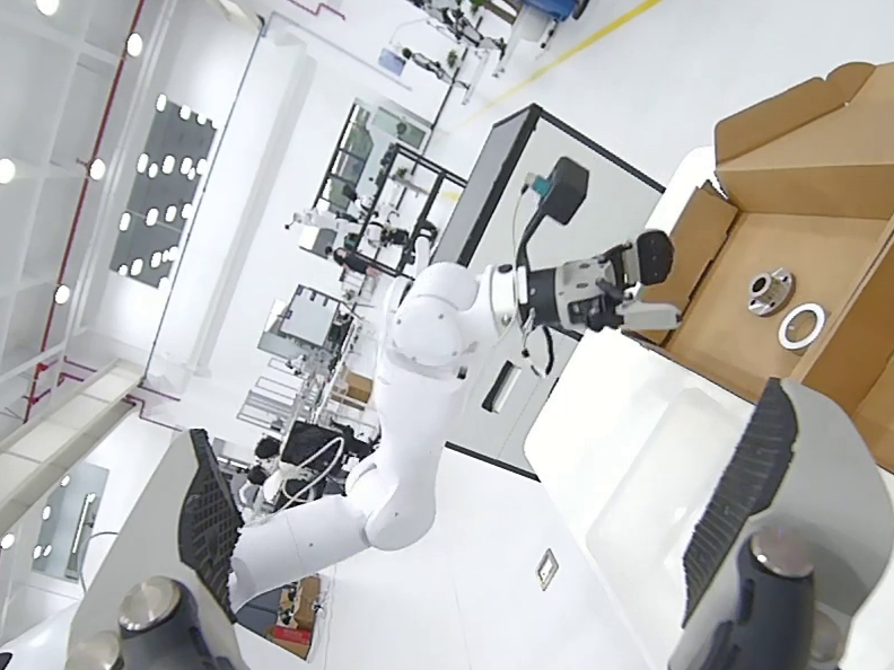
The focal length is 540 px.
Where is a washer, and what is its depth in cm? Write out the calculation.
Location: (809, 309)
Edges: (781, 345), (821, 306)
Span in pixels = √((821 − 781)² + (345 − 306)²) = 56 px
Real span ≈ 5.3 cm
Depth = focal length × real span / span in pixels = 540 × 5.3 / 56 = 51.1 cm
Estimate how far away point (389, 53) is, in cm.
544.3
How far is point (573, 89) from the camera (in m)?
4.27
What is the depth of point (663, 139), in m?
2.67
